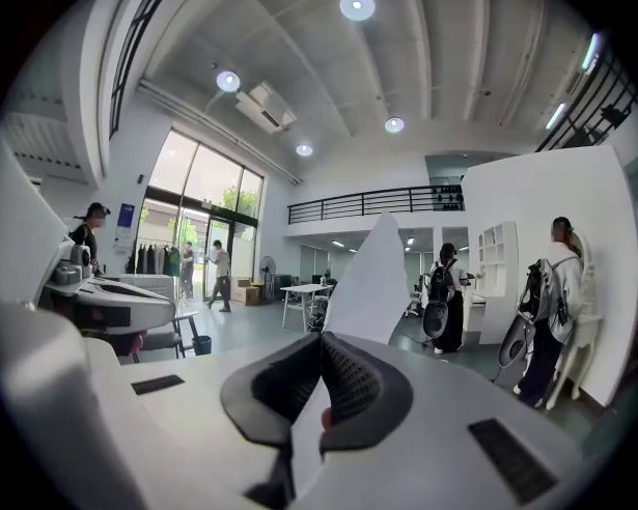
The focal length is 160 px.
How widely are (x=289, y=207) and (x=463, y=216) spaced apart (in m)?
7.235

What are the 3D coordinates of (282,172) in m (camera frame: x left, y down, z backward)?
(1.707, -3.844, -6.786)

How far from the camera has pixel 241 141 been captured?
186.04 inches

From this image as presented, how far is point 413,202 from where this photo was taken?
16.832 ft

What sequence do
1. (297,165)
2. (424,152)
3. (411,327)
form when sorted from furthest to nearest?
(297,165) → (424,152) → (411,327)

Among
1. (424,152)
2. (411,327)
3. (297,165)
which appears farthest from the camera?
(297,165)

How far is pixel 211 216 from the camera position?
189.48 inches

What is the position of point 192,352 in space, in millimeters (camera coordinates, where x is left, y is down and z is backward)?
(1921, 1480, -1795)

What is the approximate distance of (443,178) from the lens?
19.058 ft

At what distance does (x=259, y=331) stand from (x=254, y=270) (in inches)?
143.56

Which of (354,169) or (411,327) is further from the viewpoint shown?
(354,169)

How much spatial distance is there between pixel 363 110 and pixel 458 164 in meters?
4.661

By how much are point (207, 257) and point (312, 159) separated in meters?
6.484

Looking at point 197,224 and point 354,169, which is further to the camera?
point 354,169

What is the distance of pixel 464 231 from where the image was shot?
444.9cm

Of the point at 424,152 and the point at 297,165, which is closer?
the point at 424,152

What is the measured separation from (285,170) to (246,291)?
5.487 meters

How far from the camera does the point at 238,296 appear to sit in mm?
5130

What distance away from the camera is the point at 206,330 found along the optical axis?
8.763 ft

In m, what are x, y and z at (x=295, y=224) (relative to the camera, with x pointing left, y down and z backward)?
(1.105, -1.416, -7.185)

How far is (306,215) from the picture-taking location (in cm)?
714.0

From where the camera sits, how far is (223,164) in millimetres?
4953

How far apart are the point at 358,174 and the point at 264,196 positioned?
13.542ft
